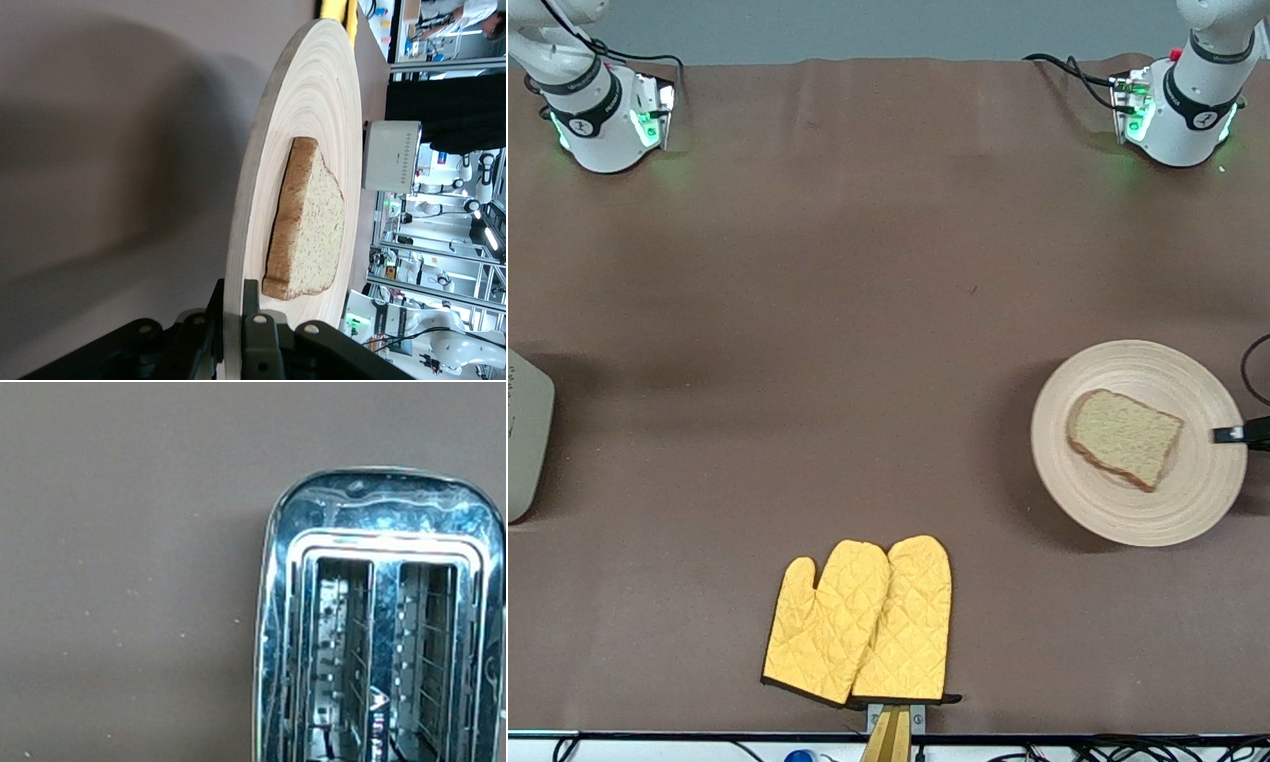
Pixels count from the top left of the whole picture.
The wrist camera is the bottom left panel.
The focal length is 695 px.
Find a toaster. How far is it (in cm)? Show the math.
Location: (382, 671)
Edges: (256, 663), (501, 674)
Span in the image = √((501 - 256)² + (674 - 663)²) = 245 px
True span ≈ 15.4 cm
Distance = focal length · true span / span in the image = 695 · 15.4 / 245 = 43.7 cm
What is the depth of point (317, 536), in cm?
42.3
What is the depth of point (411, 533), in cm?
42.4
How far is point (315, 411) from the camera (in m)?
0.60
